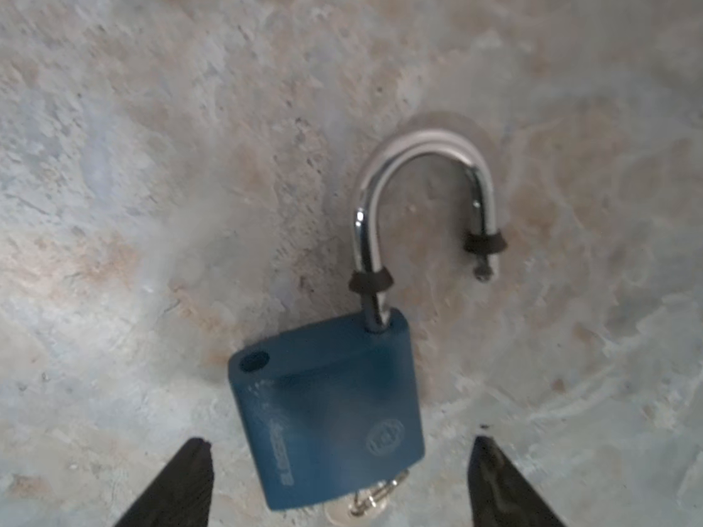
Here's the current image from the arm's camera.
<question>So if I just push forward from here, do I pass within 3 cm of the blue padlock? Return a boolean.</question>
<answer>true</answer>
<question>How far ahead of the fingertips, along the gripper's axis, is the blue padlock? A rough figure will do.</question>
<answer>1 cm</answer>
